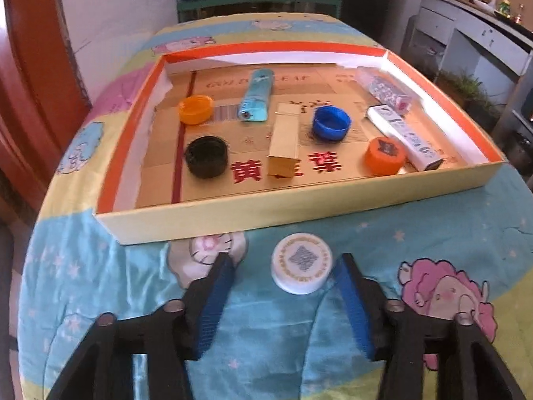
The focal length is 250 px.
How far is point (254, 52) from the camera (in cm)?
25.8
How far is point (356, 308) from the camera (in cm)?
8.3
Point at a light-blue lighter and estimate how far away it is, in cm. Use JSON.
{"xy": [255, 95], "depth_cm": 19.6}
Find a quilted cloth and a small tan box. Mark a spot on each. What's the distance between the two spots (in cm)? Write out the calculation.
Quilted cloth: at (469, 240), depth ≈ 13.8 cm
Small tan box: at (284, 142), depth ≈ 15.4 cm
Offset in the image plane ≈ 14.9 cm
Depth offset = 15.4 - 13.8 = 1.6 cm
Straight-line distance = √(offset in the image plane² + depth offset²) = √(14.9² + 1.6²) = 15.0 cm
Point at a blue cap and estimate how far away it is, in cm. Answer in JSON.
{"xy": [332, 122], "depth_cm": 19.2}
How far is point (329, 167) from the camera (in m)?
0.169
